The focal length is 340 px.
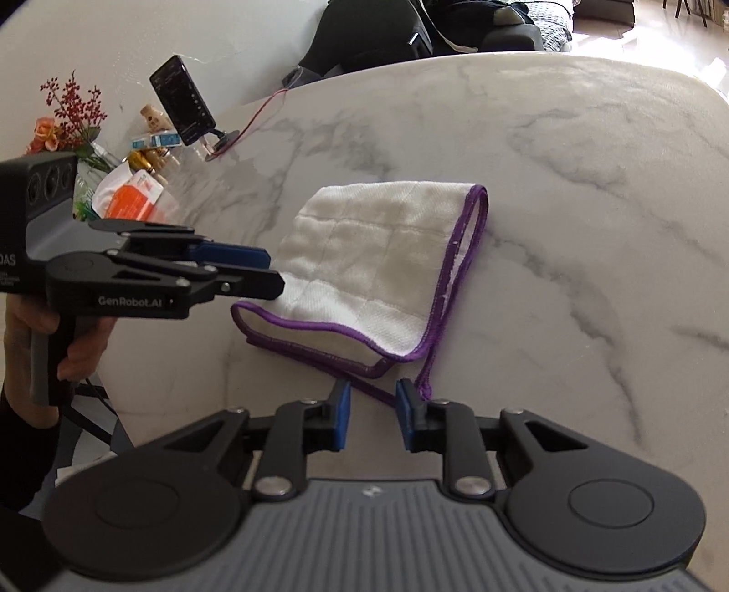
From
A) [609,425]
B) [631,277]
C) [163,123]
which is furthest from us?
[163,123]

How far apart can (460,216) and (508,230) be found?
0.04 meters

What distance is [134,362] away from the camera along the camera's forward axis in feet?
1.06

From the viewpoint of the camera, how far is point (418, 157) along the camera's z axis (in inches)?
10.79

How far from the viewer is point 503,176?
0.23 m

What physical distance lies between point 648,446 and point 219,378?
287 millimetres

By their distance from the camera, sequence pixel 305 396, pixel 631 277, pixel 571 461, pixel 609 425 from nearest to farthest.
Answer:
pixel 571 461 → pixel 609 425 → pixel 631 277 → pixel 305 396

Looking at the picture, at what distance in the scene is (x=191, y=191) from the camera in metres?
0.49

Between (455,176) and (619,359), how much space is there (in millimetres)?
177

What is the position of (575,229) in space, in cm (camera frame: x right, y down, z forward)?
(12.4, -4.7, 18.1)

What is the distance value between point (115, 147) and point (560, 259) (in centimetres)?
103.7

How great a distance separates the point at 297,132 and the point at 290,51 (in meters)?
0.94

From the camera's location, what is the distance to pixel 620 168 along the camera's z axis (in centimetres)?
18.4

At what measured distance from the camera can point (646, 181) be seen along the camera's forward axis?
169 mm

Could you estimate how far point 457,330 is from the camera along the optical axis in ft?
0.61

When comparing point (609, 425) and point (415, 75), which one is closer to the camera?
point (609, 425)

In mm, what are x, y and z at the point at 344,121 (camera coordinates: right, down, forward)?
(-38, -223, 370)

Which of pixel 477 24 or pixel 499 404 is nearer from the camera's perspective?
pixel 499 404

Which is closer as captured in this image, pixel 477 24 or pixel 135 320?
pixel 135 320

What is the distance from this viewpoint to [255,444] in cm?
8.4

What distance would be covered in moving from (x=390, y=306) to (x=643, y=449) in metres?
0.16

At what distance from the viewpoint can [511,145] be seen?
23.7 centimetres

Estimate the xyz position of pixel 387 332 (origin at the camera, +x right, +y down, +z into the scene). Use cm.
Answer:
(0.6, 1.5, 18.6)
